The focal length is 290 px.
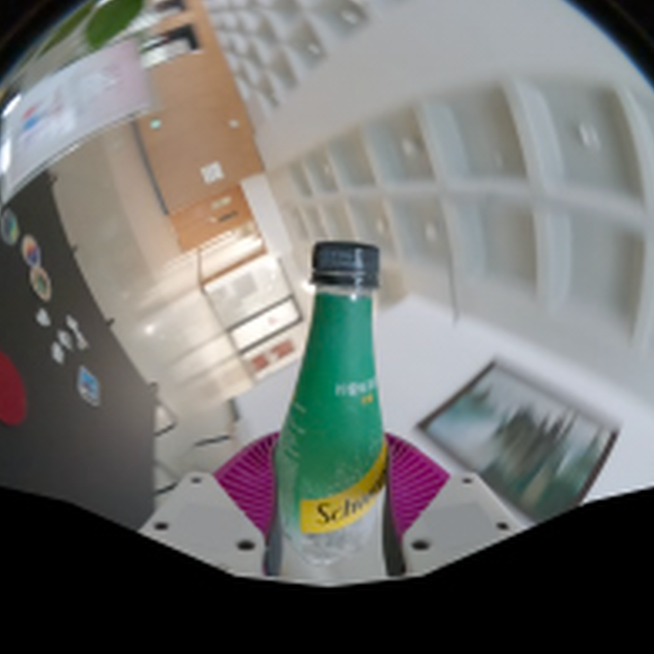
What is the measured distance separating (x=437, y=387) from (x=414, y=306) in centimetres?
166.5

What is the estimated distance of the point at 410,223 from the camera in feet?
11.477

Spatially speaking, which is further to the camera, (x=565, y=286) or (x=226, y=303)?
(x=226, y=303)

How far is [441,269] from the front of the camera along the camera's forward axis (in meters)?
3.457

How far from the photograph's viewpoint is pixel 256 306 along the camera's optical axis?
6.789 meters

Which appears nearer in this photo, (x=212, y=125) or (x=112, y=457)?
(x=112, y=457)

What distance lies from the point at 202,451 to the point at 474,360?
2.588 meters

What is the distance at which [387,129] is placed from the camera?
9.117 feet

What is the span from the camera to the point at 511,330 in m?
2.758

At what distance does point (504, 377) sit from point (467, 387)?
0.381 metres

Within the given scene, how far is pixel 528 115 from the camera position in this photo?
127.2 cm

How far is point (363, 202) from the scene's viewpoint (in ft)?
14.068

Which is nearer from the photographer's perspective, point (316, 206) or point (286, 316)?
point (316, 206)

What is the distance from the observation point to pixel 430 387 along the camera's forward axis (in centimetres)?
261.2

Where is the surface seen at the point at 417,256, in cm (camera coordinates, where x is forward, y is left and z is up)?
(373.8, -121.6, 94.3)

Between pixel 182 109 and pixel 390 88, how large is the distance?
5.170 meters

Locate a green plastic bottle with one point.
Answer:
(337,400)

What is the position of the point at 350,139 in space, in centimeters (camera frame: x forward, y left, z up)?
(346.6, -32.3, 260.5)
